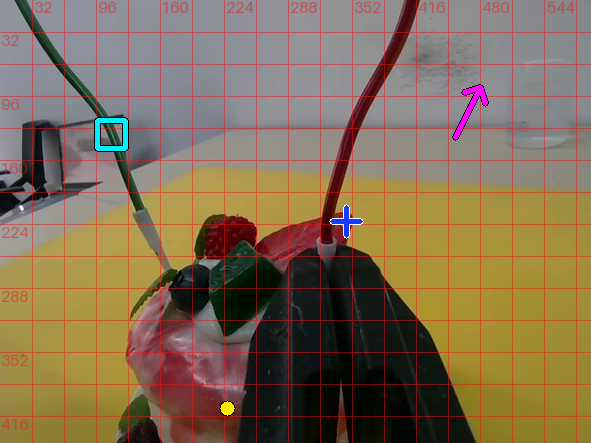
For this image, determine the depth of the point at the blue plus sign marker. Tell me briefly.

It's 11.8 cm away.

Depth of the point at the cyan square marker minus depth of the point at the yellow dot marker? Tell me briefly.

It's 2.7 cm deeper.

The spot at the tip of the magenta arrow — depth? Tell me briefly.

Its depth is about 53.4 cm.

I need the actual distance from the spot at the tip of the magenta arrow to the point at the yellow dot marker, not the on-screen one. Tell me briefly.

I get 58.5 cm.

